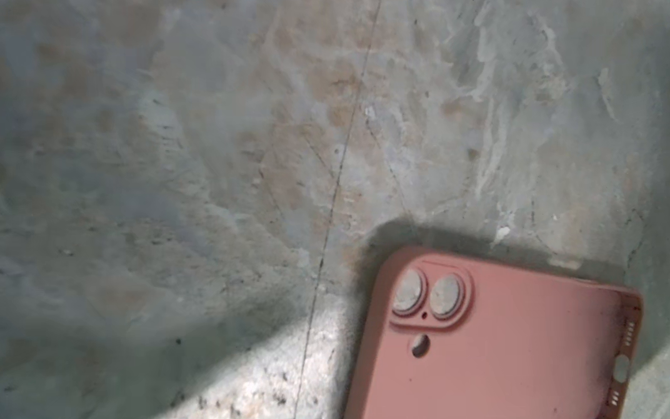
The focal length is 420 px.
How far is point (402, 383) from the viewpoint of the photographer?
0.456 feet

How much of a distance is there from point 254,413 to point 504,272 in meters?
0.099

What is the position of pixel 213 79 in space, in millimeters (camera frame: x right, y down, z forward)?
(-30, -29, 106)

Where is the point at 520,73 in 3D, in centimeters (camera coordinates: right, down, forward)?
(6.8, -4.6, 15.1)

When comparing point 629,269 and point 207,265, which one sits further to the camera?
point 629,269

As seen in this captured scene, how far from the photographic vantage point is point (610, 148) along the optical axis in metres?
0.181

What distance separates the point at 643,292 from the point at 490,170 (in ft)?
0.418

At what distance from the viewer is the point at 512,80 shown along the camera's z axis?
0.150 m

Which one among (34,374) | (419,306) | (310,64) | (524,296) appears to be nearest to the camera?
(34,374)

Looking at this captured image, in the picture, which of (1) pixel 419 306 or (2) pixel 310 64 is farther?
(1) pixel 419 306

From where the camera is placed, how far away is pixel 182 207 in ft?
0.346

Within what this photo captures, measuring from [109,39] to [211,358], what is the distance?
0.075m

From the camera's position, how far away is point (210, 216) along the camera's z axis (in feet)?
0.357

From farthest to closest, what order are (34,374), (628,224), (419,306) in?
(628,224), (419,306), (34,374)

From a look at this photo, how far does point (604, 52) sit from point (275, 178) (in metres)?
0.150

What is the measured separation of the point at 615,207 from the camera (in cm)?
18.6

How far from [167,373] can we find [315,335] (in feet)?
0.133

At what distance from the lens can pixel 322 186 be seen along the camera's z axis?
122 mm

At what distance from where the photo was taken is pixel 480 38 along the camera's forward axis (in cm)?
14.2

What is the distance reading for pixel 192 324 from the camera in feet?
0.359

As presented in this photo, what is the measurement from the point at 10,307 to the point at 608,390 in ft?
0.775

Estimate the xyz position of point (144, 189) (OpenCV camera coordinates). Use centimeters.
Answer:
(-4.5, -0.4, 10.2)
